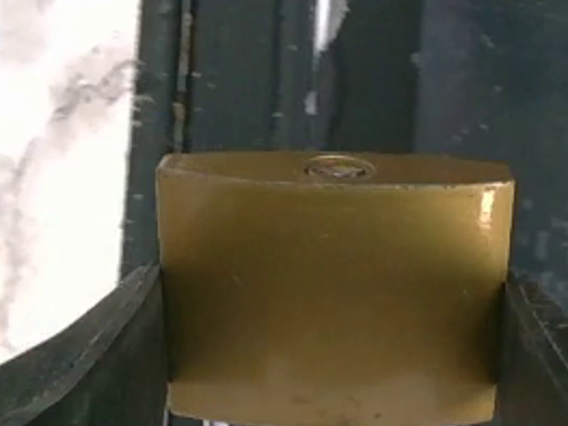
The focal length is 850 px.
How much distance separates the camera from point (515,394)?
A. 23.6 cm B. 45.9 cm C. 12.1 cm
C.
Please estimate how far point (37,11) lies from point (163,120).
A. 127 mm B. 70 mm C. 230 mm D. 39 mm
B.
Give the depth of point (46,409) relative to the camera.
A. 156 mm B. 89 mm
B.
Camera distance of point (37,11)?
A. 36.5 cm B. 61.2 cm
A.
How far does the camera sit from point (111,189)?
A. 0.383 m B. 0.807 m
A.
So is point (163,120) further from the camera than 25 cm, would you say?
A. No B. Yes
B.
